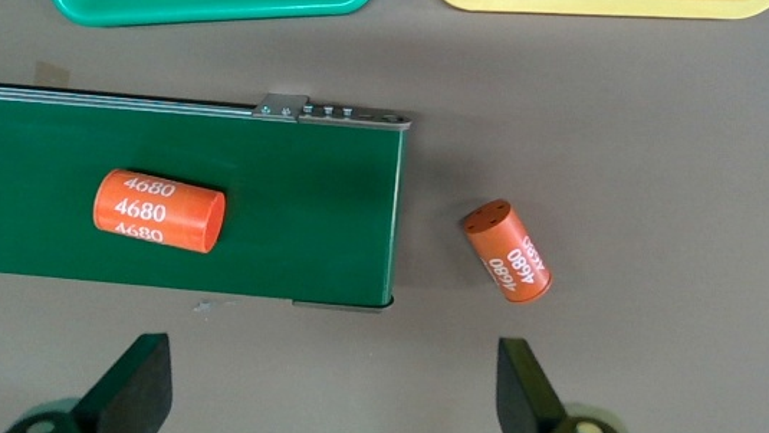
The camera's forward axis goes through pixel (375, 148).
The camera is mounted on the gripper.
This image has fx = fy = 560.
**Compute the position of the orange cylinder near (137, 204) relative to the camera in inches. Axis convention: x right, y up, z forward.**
(-6.9, -1.6, 15.9)

